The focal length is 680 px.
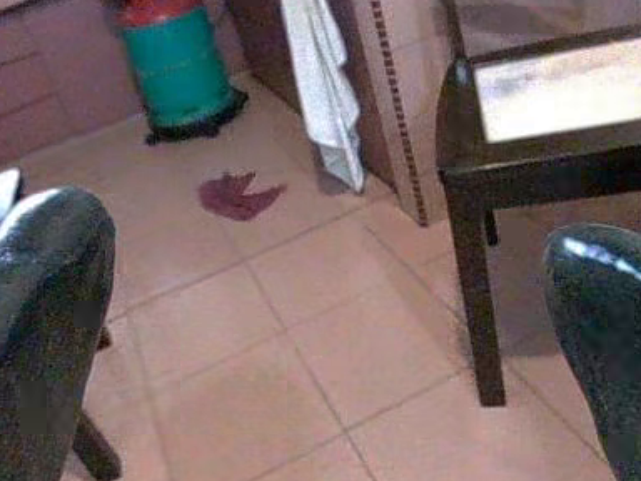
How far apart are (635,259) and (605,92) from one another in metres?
0.898

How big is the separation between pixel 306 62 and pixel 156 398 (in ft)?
2.374

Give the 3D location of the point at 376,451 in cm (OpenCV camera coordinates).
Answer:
(8.2, 31.3, 102.4)

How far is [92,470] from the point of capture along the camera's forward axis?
3.535ft

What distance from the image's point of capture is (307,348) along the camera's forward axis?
123.0 centimetres

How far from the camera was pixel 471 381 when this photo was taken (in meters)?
1.081

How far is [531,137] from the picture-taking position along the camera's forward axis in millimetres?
855

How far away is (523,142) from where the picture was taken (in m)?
0.846

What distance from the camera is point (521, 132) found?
867mm

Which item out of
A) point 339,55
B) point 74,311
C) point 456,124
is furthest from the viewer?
point 339,55

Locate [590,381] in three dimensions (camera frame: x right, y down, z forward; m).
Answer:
(0.037, 0.019, 0.095)

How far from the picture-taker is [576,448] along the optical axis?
955mm

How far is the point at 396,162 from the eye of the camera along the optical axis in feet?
4.623

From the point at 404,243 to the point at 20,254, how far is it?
1.344m

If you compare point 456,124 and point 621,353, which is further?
point 456,124

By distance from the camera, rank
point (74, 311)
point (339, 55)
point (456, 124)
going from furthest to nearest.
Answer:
1. point (339, 55)
2. point (456, 124)
3. point (74, 311)

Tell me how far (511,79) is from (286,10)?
1.756 feet

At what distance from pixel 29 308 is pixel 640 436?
2.83 inches

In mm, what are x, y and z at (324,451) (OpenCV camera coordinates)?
(5, 321, 1046)

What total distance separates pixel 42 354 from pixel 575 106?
2.992 feet

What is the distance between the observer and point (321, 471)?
3.353 ft

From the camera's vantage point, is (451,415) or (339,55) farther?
(339,55)
